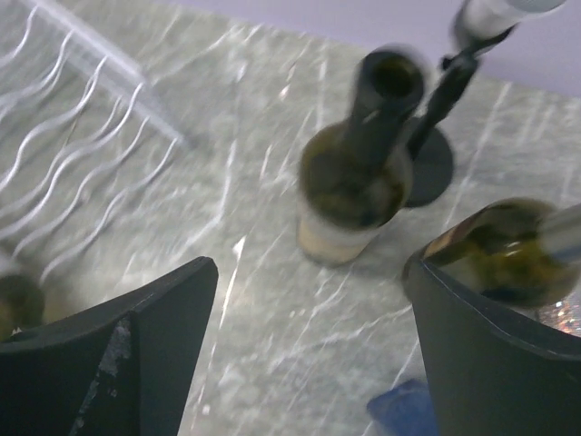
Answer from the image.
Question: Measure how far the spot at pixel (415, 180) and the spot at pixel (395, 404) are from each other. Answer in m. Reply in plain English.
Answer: My estimate is 0.24 meters.

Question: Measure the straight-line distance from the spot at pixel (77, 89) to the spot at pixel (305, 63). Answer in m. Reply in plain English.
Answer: Around 0.27 meters.

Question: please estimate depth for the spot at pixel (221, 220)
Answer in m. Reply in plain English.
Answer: Close to 0.44 meters.

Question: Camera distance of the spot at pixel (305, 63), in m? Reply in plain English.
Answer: Close to 0.49 meters.

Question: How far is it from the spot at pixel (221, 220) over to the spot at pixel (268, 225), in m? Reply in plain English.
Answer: The distance is about 0.05 meters.

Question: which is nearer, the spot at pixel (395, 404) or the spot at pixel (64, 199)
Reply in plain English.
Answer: I'd say the spot at pixel (395, 404).

